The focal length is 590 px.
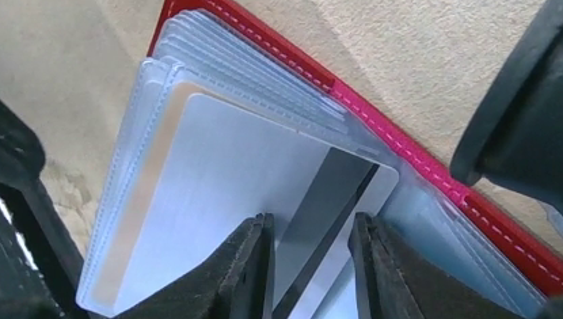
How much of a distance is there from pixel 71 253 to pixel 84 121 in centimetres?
7.2

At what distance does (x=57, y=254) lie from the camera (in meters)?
0.280

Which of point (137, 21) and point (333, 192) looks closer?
point (333, 192)

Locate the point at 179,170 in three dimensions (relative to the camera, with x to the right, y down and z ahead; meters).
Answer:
(-0.025, 0.002, 0.152)

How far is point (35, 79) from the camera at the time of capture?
0.795 feet

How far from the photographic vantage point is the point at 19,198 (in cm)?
28.9

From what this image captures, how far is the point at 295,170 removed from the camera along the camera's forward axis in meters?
0.148

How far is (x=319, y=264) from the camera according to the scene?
0.526 ft

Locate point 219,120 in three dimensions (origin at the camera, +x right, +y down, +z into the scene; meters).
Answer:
(-0.015, -0.010, 0.142)

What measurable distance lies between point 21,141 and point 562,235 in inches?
4.79

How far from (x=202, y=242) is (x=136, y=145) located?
3.4 cm

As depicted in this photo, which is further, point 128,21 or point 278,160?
point 128,21

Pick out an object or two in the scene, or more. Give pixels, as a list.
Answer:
- tan band (149, 175)

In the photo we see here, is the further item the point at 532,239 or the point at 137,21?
the point at 137,21

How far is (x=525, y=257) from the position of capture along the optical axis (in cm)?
13.0

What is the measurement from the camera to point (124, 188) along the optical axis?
157mm

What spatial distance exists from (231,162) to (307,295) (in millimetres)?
45

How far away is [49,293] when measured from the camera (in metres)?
0.284
